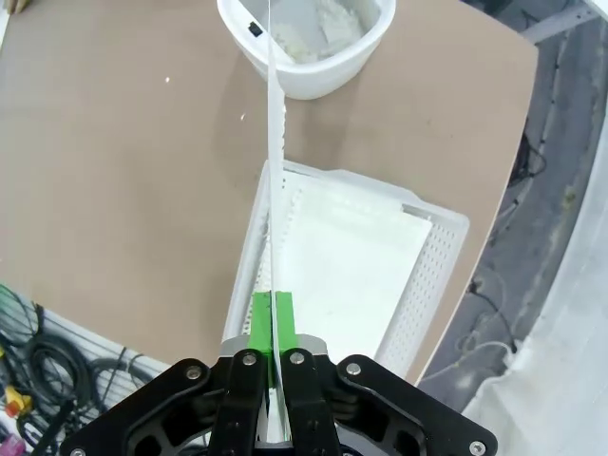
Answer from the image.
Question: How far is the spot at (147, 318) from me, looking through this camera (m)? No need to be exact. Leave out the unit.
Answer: 0.44

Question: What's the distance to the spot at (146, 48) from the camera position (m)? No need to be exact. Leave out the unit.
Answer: 0.35

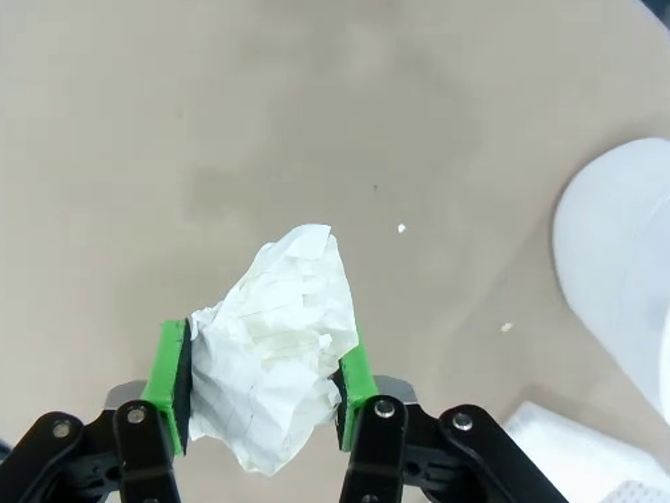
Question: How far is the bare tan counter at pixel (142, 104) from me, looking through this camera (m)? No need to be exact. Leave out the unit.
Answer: 0.27

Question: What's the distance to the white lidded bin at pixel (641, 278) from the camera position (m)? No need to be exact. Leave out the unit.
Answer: 0.20

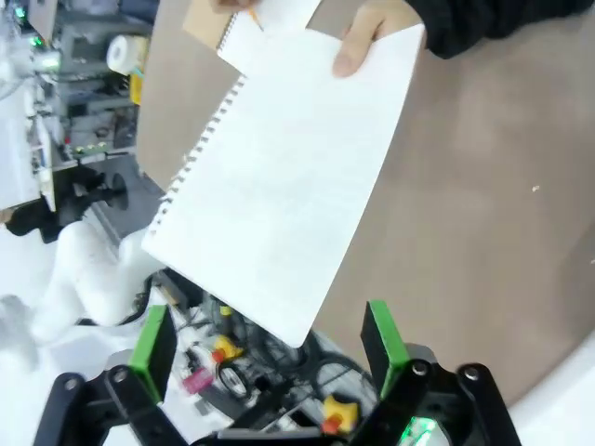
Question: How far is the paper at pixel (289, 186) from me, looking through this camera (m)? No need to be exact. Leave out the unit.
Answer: 0.21

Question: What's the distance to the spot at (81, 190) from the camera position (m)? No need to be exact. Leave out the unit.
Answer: 2.60

